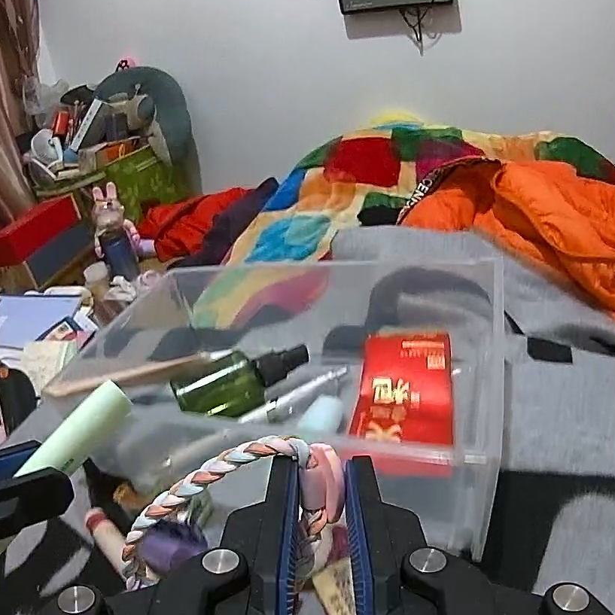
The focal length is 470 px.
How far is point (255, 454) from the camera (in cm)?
11.9
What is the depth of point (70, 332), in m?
0.874
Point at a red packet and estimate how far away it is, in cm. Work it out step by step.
Location: (403, 396)
Edges: (360, 389), (452, 389)
Size in pixels = 452 - 360 = 92 px
Real size ≈ 5.4 cm
Distance = focal length × real size / size in pixels = 470 × 5.4 / 92 = 27.6 cm
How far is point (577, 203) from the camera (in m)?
0.484
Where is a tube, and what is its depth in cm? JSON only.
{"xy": [76, 430], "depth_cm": 15.4}
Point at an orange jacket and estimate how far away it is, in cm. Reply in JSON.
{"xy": [573, 234], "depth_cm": 43.9}
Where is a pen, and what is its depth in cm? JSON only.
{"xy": [302, 396], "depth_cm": 30.5}
